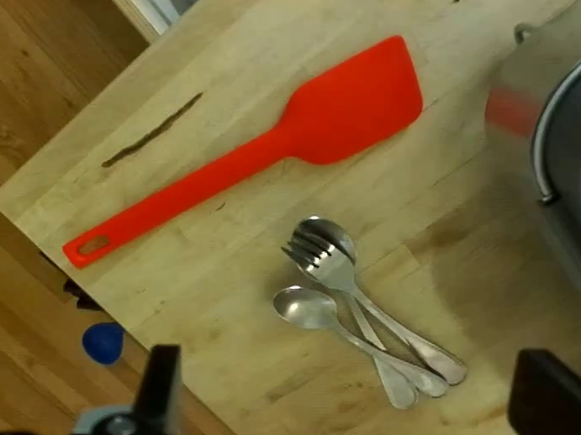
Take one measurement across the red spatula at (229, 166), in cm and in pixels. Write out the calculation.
Real span: about 25.8 cm
Endpoints: (63, 250), (416, 74)
Span in the image = sqrt((416 - 63)^2 + (250 - 74)^2) = 394 px
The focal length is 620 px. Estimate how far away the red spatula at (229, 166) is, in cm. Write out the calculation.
Distance = focal length * real span / span in the image = 620 * 25.8 / 394 = 40.6 cm
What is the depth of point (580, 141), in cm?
25.2
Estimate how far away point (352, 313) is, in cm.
46.2
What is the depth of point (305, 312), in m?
0.447
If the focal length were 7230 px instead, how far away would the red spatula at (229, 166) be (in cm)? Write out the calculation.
Distance = focal length * real span / span in the image = 7230 * 25.8 / 394 = 473.4 cm
